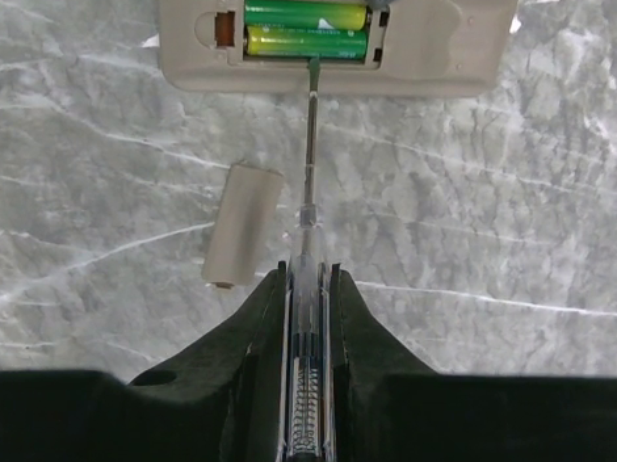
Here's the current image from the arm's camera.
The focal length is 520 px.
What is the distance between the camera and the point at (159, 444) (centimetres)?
4.7 centimetres.
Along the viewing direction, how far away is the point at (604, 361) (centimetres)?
35.7 centimetres.
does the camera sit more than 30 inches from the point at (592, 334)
No.
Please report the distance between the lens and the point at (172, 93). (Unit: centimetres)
19.9 centimetres.
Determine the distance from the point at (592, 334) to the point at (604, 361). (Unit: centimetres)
3.7 centimetres.
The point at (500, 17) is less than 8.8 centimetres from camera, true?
No.
